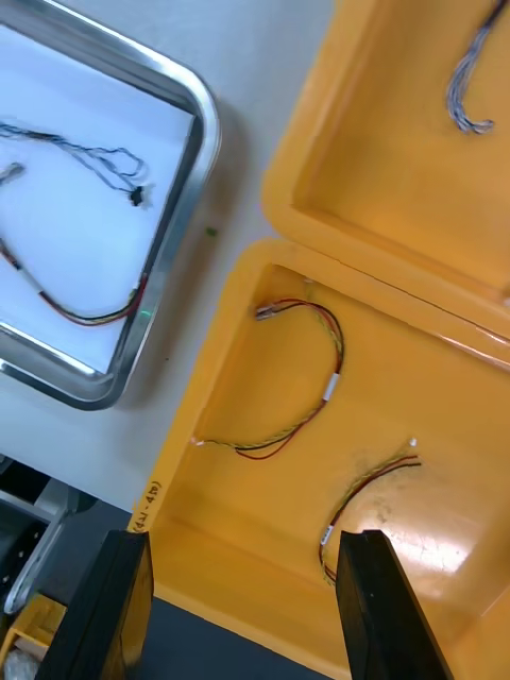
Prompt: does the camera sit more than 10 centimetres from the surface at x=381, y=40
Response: yep

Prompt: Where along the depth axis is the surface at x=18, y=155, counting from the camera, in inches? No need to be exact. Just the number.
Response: 12

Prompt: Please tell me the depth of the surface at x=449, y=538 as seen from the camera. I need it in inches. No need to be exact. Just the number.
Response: 14

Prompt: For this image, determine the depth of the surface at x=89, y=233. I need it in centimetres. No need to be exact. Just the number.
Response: 32

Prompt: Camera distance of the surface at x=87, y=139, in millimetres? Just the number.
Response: 294

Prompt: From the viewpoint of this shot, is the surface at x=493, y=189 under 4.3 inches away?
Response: nope

